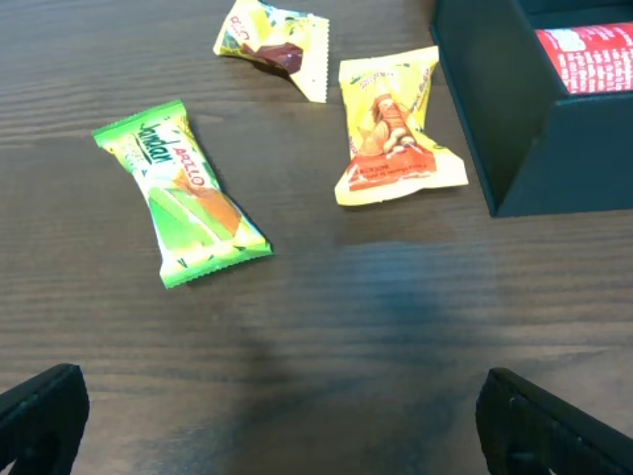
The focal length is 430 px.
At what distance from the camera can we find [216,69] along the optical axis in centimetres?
32.2

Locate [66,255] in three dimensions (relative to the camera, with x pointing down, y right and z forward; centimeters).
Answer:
(1.0, -14.5, 23.5)

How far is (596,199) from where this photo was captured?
221 mm

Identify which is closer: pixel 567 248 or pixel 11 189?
pixel 567 248

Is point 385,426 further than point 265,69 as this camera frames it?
No

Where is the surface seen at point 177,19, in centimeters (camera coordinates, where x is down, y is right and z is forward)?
(-19.3, -12.3, 36.7)

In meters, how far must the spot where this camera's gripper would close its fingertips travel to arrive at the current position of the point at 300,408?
0.101

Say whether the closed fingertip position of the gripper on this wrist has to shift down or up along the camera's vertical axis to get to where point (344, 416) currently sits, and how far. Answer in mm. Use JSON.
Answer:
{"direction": "down", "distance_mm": 43}

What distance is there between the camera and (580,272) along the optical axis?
218 mm

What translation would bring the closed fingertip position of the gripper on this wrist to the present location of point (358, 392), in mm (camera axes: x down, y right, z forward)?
(34, 27, 95)

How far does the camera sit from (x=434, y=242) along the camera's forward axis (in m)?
0.230

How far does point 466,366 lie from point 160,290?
153 mm

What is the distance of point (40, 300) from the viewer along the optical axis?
22.0 cm

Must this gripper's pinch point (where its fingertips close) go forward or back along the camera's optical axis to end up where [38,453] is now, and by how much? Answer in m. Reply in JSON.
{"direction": "back", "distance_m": 0.018}

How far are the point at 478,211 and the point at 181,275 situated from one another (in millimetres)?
160

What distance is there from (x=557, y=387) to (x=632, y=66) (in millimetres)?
143

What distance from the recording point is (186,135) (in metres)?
0.248

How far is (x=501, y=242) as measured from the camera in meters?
0.229

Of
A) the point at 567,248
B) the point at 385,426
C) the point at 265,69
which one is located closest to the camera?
the point at 385,426

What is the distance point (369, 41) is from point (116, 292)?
256mm

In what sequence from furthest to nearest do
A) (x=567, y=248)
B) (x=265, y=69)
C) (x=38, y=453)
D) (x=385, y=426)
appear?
(x=265, y=69), (x=567, y=248), (x=385, y=426), (x=38, y=453)

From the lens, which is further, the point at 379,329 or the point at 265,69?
the point at 265,69

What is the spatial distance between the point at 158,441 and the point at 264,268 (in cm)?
9.5

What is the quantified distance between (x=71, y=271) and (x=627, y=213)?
299 mm

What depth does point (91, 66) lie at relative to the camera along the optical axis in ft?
1.102

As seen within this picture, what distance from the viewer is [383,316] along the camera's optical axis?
209 millimetres

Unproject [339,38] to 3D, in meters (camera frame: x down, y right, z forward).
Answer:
(-0.155, 0.017, 0.335)
